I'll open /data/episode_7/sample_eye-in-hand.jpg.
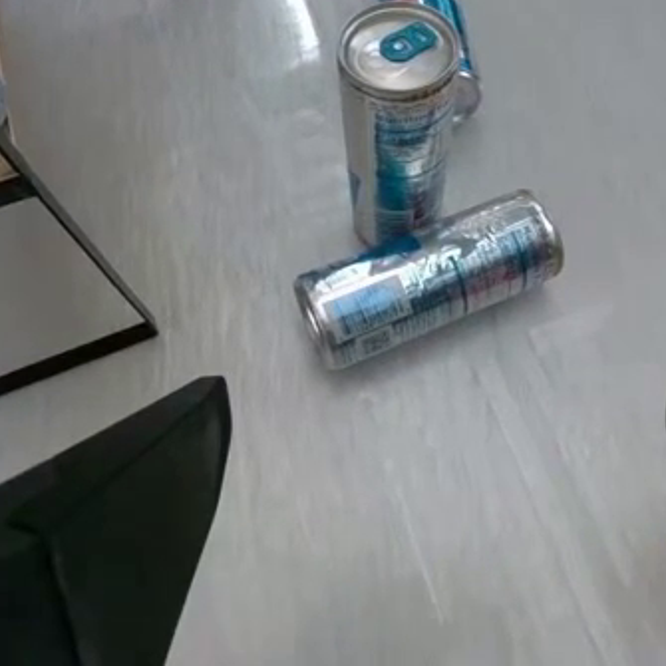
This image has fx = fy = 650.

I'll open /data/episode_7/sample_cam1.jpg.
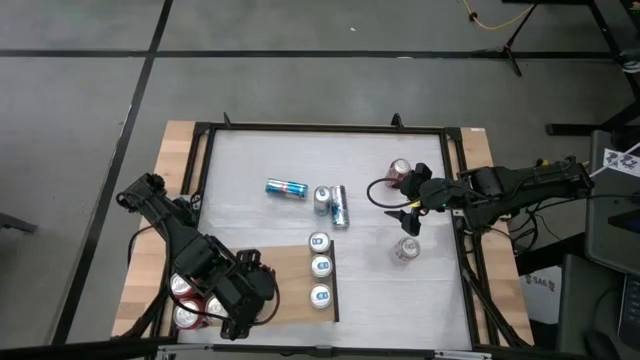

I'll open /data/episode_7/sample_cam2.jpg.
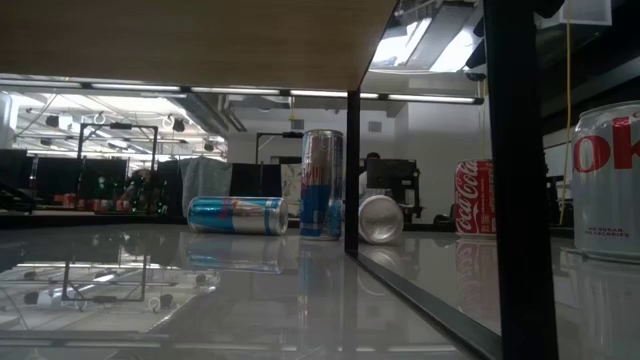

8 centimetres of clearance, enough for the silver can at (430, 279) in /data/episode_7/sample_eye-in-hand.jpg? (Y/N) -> Y.
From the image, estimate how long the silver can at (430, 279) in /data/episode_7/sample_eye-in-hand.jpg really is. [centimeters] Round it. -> 14 centimetres.
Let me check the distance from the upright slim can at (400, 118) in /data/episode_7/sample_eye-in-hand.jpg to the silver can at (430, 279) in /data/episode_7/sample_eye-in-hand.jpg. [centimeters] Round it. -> 8 centimetres.
